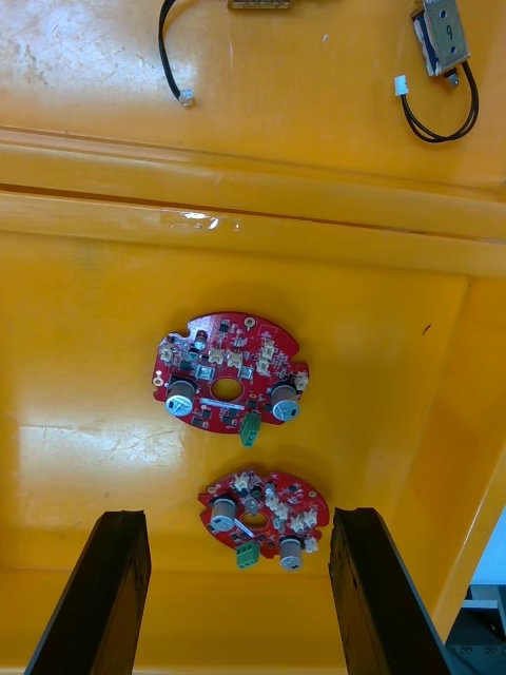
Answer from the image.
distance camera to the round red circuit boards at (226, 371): 24.7 centimetres.
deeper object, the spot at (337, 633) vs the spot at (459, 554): The spot at (337, 633).
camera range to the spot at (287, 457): 28.8 centimetres.
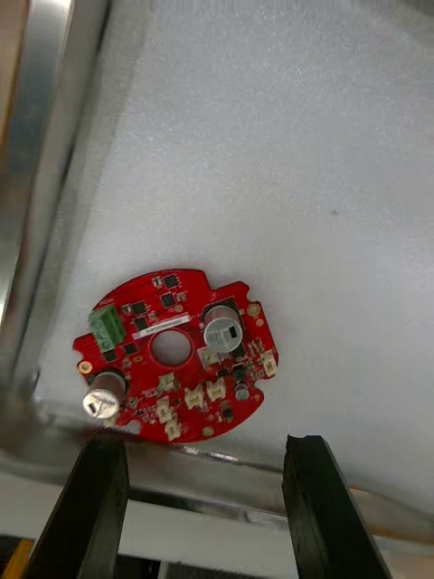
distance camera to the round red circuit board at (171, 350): 16.9 centimetres.
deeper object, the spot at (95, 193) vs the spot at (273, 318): The spot at (273, 318).
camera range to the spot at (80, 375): 17.7 centimetres.
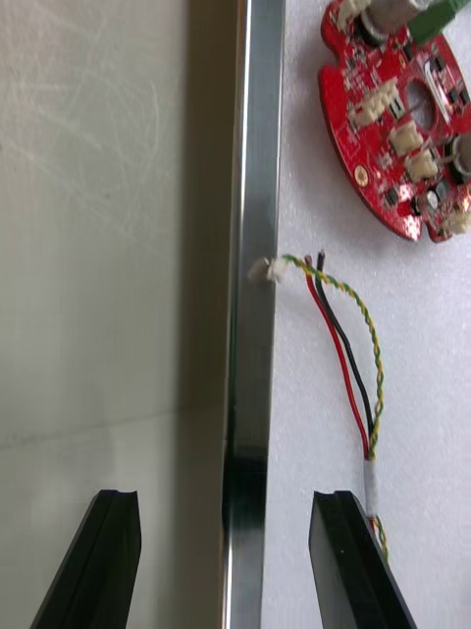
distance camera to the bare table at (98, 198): 10.9 centimetres.
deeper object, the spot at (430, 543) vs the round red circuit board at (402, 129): The spot at (430, 543).
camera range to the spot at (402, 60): 13.5 centimetres.
